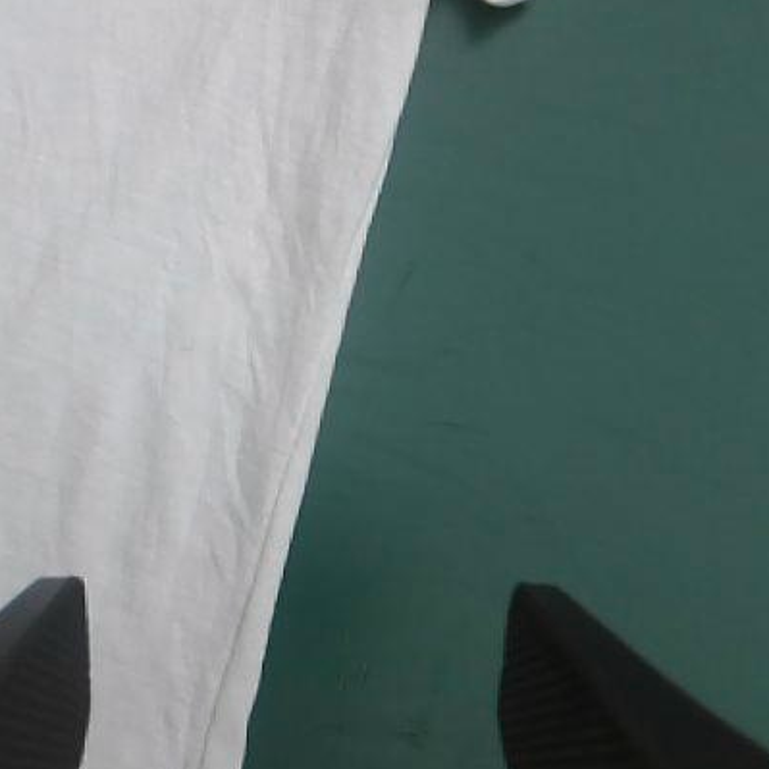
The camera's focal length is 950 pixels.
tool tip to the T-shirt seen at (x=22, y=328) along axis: 15.4 centimeters
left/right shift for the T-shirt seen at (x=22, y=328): left 7.6 centimeters
